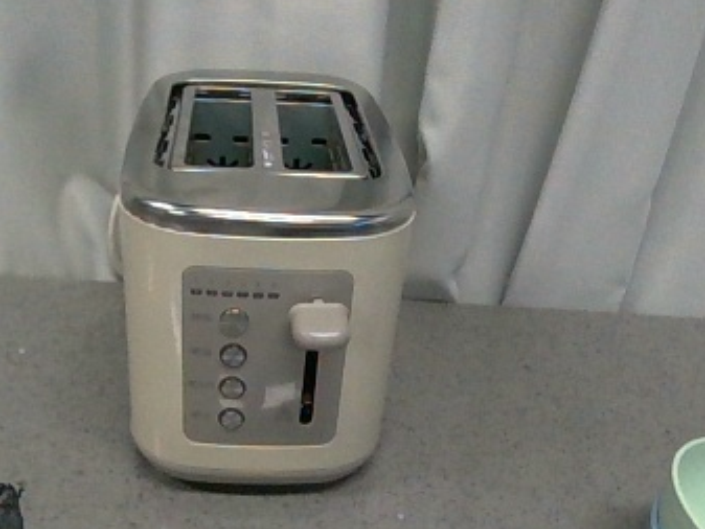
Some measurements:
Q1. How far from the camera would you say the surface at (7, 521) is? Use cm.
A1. 8.9 cm.

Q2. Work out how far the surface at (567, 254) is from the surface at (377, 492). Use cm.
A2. 29.8 cm.

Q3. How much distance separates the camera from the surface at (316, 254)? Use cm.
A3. 40.4 cm.

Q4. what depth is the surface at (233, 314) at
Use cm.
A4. 41.2 cm.

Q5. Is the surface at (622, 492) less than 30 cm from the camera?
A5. No.

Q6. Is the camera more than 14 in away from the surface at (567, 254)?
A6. Yes.

